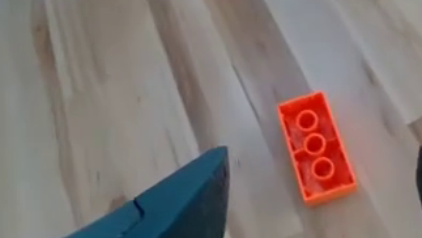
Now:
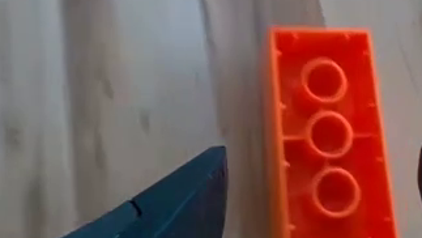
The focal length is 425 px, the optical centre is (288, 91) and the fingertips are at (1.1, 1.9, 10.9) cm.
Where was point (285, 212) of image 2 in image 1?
[300, 182]
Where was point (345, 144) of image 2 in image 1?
[322, 146]
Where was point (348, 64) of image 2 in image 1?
[316, 109]
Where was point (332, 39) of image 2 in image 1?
[307, 100]
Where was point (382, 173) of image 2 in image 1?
[341, 153]
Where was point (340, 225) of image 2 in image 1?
[328, 183]
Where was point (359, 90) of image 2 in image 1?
[324, 120]
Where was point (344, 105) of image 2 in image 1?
[318, 129]
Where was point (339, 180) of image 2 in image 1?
[323, 162]
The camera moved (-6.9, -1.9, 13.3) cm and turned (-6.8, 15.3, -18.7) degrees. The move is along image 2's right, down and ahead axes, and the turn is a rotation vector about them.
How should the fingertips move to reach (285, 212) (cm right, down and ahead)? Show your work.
Same point in image 1: (300, 182)
Lens distortion: small
With the camera's turn undone = (300, 182) rotated by (6.8, -15.3, 18.7) degrees = (165, 114)
Parallax in x = 165 − 285 = -120 px
Pixels from centre = 165 − 288 = -123 px
Depth = (focal length × move right − pixels from centre × move ahead) / parallax = (425 × (-6.9) − (-123) × 13.3) / (-120) = (-2932.5 − (-1635.9)) / (-120) = -1296.6 / (-120) = 10.8 cm
Right of the camera = (x − centre x) × depth / focal length = (285 − 288) × 10.8 / 425 = -0.1 cm
Down from the camera = (y − centre y) × depth / focal length = (212 − 91) × 10.8 / 425 = 3.1 cm
Offset = (right, down, depth) − fingertips = (-0.1, 3.1, 10.8) − (1.1, 1.9, 10.9) = (-1.2, 1.2, -0.1) cm
Is that point where the fingertips would close? maybe
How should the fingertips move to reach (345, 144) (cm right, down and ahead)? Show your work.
Same point in image 1: (322, 146)
Lens distortion: small
With the camera's turn undone = (322, 146) rotated by (6.8, -15.3, 18.7) degrees = (198, 86)
Parallax in x = 198 − 345 = -147 px
Pixels from centre = 198 − 288 = -90 px
Depth = (focal length × move right − pixels from centre × move ahead) / parallax = (425 × (-6.9) − (-90) × 13.3) / (-147) = (-2932.5 − (-1197)) / (-147) = -1735.5 / (-147) = 11.8 cm
Right of the camera = (x − centre x) × depth / focal length = (345 − 288) × 11.8 / 425 = 1.6 cm
Down from the camera = (y − centre y) × depth / focal length = (144 − 91) × 11.8 / 425 = 1.5 cm
Offset = (right, down, depth) − fingertips = (1.6, 1.5, 11.8) − (1.1, 1.9, 10.9) = (0.5, -0.4, 0.9) cm
Is that point where the fingertips would close? maybe
